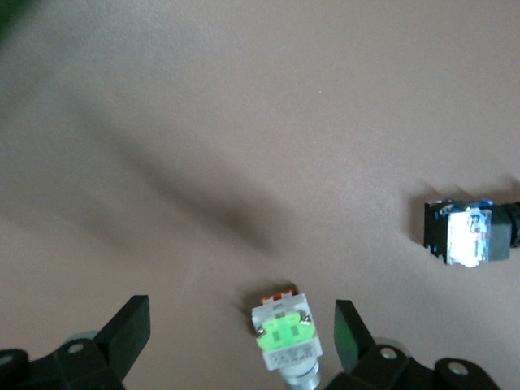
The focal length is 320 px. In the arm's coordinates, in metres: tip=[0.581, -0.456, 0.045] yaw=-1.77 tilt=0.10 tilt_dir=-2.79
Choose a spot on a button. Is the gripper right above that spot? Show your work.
Button: pixel (284, 335)
Where the gripper would land: (243, 276)
Gap right in the image ≈ 0.025 m
Gap up in the image ≈ -0.028 m
Image right, in the arm's axes = (cos(yaw), sin(yaw)) = (cos(-1.77), sin(-1.77)) = (-0.198, -0.980)
Image up, in the arm's axes = (-sin(yaw), cos(yaw)) = (0.980, -0.198)
Move = gap right × image right + gap up × image up = 0.025 × (-0.198, -0.980) + (-0.028) × (0.980, -0.198) = (-0.032, -0.019) m
New position = tip + move = (0.581, -0.456) + (-0.032, -0.019) = (0.549, -0.475) m
Length of the move = √((-0.032)² + (-0.019)²) = 0.037 m
Lined up (within 0.02 m)? 0.037 ≥ 0.02, so no
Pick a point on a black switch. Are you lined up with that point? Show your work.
Black switch: pixel (469, 232)
Where the gripper would land: (243, 276)
Gap right in the image ≈ 0.134 m
Gap up in the image ≈ 0.034 m
Image right, in the arm's axes = (cos(yaw), sin(yaw)) = (cos(-1.77), sin(-1.77)) = (-0.198, -0.980)
Image up, in the arm's axes = (-sin(yaw), cos(yaw)) = (0.980, -0.198)
Move = gap right × image right + gap up × image up = 0.134 × (-0.198, -0.980) + 0.034 × (0.980, -0.198) = (0.007, -0.138) m
New position = tip + move = (0.581, -0.456) + (0.007, -0.138) = (0.588, -0.594) m
Length of the move = √(0.007² + (-0.138)²) = 0.138 m
Lined up (within 0.02 m)? 0.138 ≥ 0.02, so no
